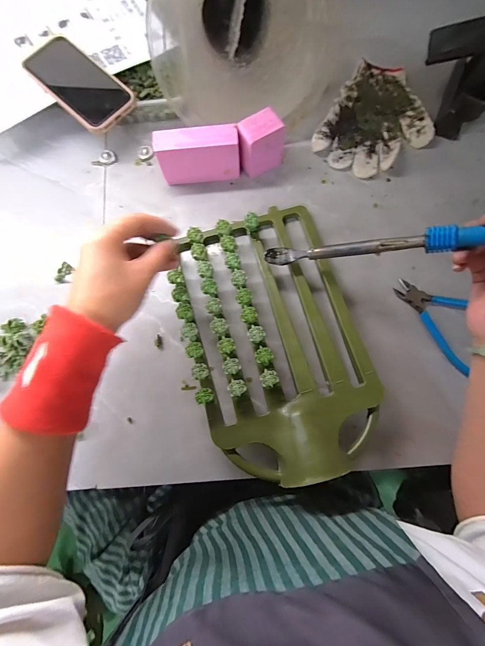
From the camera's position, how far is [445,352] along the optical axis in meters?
0.389

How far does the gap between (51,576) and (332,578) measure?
0.718 feet

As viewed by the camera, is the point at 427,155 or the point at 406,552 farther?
the point at 427,155

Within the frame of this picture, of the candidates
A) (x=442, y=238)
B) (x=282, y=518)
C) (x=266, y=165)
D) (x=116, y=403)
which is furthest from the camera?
(x=266, y=165)

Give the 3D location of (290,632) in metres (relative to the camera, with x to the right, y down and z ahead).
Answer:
(0.029, 0.189, 0.186)

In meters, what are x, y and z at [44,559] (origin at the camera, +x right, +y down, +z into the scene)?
(-0.160, 0.191, 0.246)

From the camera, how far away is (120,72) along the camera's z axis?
1.483 ft

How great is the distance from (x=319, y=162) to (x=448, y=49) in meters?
0.223

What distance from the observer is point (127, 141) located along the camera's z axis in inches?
18.46

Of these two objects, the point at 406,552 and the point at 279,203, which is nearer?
the point at 406,552

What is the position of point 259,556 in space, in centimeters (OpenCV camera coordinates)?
(1.7, 23.6, 30.7)

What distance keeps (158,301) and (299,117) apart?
333 millimetres

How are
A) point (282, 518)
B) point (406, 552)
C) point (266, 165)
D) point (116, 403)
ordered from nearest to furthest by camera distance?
point (406, 552), point (282, 518), point (116, 403), point (266, 165)

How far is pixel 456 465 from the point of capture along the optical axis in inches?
13.45

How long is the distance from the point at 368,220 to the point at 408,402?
254 millimetres

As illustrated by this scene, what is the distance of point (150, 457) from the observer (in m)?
0.373

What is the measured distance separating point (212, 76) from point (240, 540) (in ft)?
2.010

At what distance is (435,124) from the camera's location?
457 mm

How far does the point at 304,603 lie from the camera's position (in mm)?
204

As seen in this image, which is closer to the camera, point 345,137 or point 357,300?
point 357,300

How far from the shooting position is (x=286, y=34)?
1.336 feet

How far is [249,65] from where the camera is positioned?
0.449m

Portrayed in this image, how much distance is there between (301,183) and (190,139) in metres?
0.169
